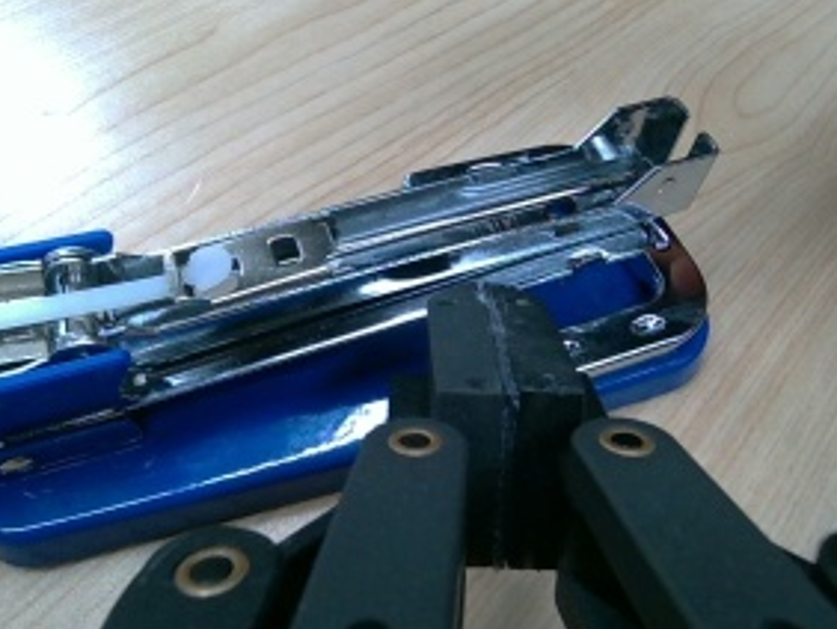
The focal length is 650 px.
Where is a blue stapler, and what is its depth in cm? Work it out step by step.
Location: (155, 384)
Endpoints: (233, 235), (291, 498)
Size in the image = √((291 - 233)² + (498 - 235)²) = 269 px
Actual size ≈ 4.4 cm
Depth = focal length · actual size / size in the image = 650 · 4.4 / 269 = 10.6 cm
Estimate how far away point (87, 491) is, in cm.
9.9
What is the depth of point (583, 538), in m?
0.071
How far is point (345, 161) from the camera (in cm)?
15.9
